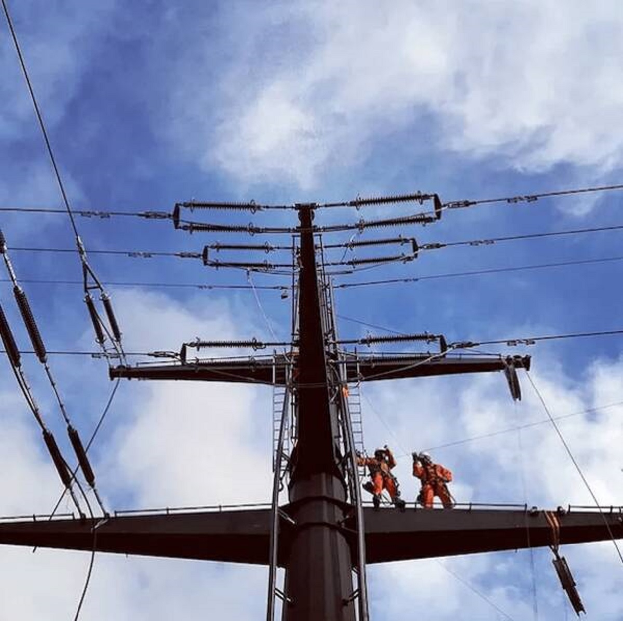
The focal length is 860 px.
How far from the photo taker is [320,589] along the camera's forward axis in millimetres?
10117

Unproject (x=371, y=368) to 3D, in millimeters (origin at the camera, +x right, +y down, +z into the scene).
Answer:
(1021, 994, 14609)

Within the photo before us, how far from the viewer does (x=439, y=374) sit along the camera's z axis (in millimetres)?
15094

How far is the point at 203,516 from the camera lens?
38.3ft

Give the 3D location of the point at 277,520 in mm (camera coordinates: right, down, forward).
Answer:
(-396, 2445, 9992)

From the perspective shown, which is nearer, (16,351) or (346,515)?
(16,351)

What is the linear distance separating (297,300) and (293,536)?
5046 mm

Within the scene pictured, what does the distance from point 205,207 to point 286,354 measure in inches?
117

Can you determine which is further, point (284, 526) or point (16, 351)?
point (284, 526)

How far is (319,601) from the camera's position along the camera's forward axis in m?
9.95

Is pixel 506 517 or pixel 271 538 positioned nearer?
pixel 271 538

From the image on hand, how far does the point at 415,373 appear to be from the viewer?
15039 mm

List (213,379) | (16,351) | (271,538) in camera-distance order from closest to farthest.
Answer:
(16,351)
(271,538)
(213,379)

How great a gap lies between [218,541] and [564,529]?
186 inches

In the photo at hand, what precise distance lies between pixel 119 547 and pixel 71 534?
26.3 inches

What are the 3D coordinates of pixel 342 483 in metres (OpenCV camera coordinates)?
(0.43, 2.38, 11.85)

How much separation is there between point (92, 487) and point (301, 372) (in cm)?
305

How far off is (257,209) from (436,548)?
5.33 metres

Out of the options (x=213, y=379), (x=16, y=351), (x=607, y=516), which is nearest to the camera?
(x=16, y=351)

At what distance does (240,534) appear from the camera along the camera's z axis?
11.5 meters

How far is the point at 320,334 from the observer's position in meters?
10.9

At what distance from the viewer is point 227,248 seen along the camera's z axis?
573 inches

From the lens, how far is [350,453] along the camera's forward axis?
11.3 metres
